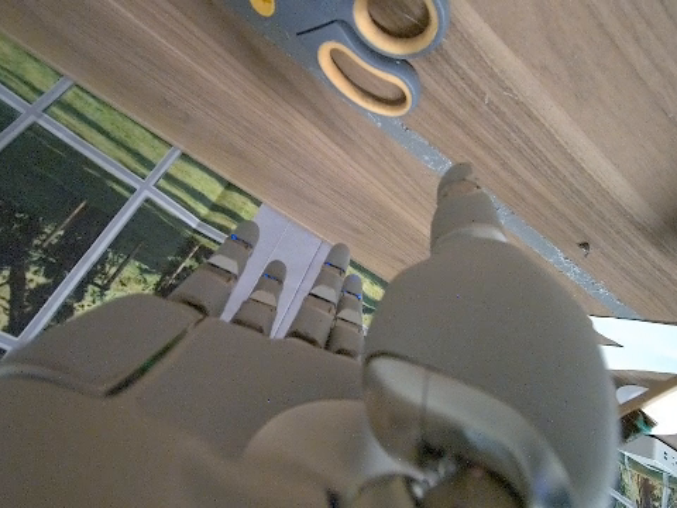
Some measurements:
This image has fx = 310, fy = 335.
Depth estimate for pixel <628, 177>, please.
19.8 centimetres.

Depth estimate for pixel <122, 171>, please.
38.9 centimetres.

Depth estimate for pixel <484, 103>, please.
19.7 centimetres.

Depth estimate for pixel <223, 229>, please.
43.0 centimetres.

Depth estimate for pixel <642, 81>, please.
15.4 centimetres.

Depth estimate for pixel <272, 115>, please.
28.7 centimetres.

